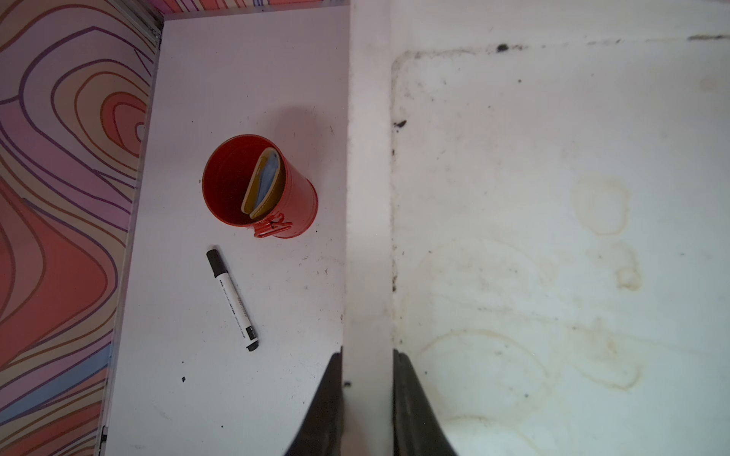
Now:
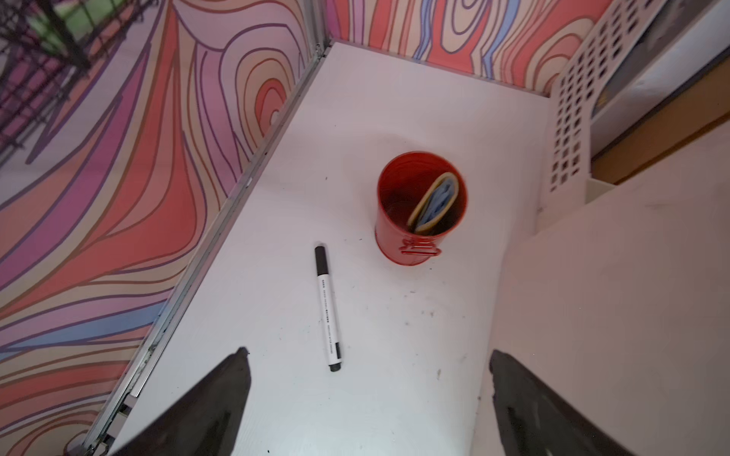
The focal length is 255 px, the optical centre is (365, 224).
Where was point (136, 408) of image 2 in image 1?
[113, 434]
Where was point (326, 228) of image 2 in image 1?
[214, 231]
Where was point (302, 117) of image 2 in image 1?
[161, 124]
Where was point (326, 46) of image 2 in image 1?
[161, 27]
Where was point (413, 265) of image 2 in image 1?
[300, 233]
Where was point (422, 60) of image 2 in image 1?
[265, 5]
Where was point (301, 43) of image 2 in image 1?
[130, 37]
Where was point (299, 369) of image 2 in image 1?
[227, 359]
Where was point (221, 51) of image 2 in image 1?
[17, 99]
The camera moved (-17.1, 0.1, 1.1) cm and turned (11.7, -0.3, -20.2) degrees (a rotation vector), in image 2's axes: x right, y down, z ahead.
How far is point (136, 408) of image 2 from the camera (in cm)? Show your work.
Match in image 1: (113, 434)
Lens distortion: small, but non-square pixels can throw off triangulation
Estimated depth ≈ 30.3 cm
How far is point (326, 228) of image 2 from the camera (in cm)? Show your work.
Match in image 1: (214, 231)
Lens distortion: small
Without the rotation = (214, 231) rotated by (-11.7, 0.3, 20.2) degrees = (213, 230)
Parallax in x = 213 - 326 = -113 px
Pixels from centre = 213 - 365 = -152 px
Depth = (focal length · move right - pixels from centre · move ahead) / parallax = (255 · (-17.1) - (-152) · 1.1) / (-113) = (-4360.5 - (-167.2)) / (-113) = -4193.3 / (-113) = 37.1 cm
